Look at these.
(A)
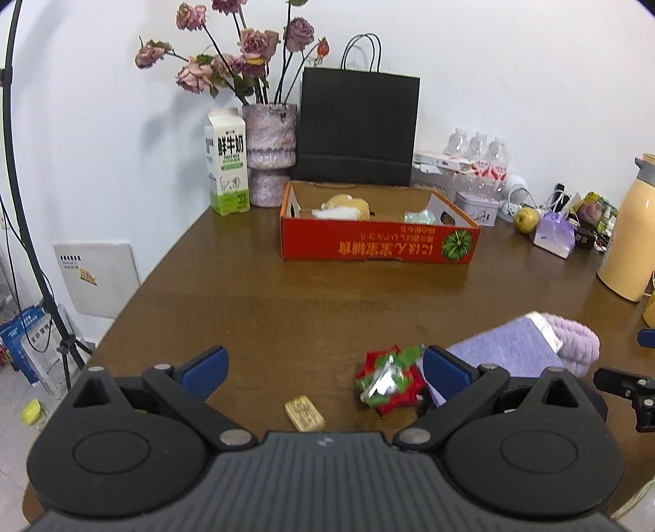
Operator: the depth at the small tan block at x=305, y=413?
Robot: 23.1 centimeters.
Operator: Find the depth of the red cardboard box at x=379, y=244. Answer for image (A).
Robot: 46.7 centimeters.
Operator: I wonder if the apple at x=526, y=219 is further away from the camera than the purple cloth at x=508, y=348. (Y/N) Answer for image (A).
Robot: Y.
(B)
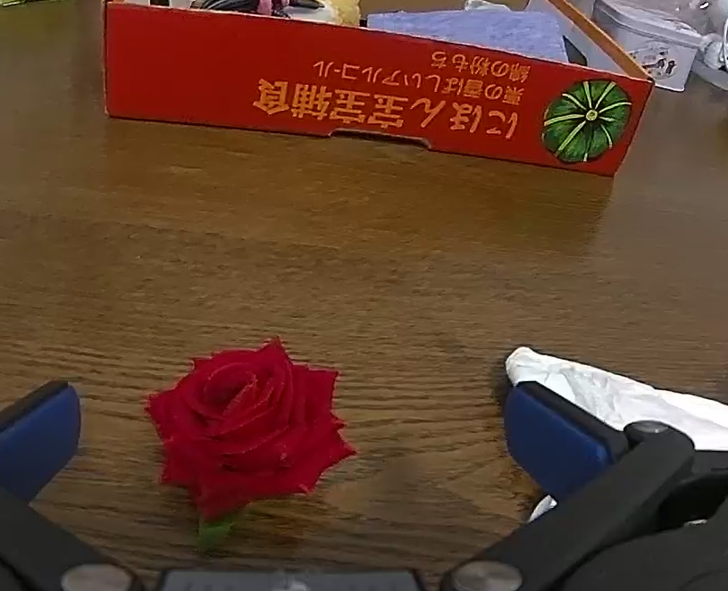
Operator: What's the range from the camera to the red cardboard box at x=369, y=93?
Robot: 36.0 centimeters.
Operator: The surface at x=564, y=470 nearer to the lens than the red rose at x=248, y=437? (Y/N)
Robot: Y.
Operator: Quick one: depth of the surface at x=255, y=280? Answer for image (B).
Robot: 27.5 centimeters.
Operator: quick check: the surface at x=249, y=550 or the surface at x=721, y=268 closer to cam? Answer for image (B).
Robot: The surface at x=249, y=550.
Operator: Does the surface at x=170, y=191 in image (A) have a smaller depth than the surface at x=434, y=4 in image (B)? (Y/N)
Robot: N.
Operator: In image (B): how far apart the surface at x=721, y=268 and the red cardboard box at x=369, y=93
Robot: 23.3 centimeters.
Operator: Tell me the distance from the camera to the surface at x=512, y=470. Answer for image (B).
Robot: 22.5 centimeters.
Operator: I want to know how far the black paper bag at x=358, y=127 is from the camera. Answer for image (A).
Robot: 60.3 centimeters.
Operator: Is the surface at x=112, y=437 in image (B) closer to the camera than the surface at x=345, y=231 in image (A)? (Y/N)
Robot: Y.
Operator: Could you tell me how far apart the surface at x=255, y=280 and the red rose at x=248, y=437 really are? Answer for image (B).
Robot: 10.6 centimeters.
